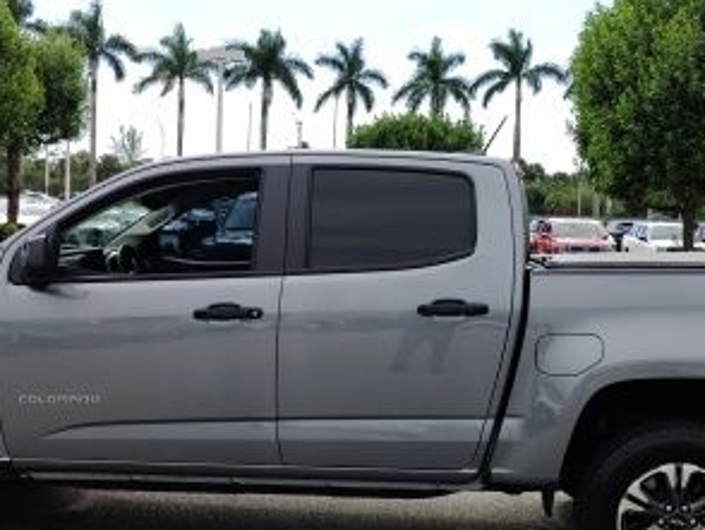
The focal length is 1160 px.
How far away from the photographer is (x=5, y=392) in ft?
16.5

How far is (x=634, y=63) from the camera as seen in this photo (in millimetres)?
24085

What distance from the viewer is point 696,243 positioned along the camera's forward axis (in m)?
36.4

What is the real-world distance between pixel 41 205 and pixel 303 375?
45163 millimetres

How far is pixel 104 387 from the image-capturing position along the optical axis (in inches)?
196

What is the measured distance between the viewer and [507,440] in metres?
4.75

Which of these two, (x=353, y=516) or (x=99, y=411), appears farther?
(x=353, y=516)

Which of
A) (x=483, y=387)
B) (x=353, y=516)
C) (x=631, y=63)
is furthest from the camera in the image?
(x=631, y=63)

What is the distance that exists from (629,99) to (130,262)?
66.2 feet

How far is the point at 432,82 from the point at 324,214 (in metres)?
59.0

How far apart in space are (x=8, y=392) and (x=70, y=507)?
1.51m

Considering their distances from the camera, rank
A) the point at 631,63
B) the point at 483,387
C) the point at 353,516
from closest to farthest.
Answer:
the point at 483,387
the point at 353,516
the point at 631,63

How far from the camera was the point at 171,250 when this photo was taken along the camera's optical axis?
5.15 m

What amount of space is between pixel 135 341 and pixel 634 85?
821 inches

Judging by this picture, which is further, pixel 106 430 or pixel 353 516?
pixel 353 516

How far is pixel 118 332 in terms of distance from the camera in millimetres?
4965

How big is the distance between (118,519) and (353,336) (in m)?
2.07

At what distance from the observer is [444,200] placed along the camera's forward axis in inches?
197

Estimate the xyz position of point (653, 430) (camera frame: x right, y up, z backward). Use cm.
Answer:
(124, -68, -471)

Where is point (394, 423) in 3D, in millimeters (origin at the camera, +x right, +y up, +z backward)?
(176, -664, -4825)

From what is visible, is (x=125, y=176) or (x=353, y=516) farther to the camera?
(x=353, y=516)

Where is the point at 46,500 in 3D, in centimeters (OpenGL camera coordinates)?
(-171, -131, -645)

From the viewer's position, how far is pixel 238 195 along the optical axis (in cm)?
513
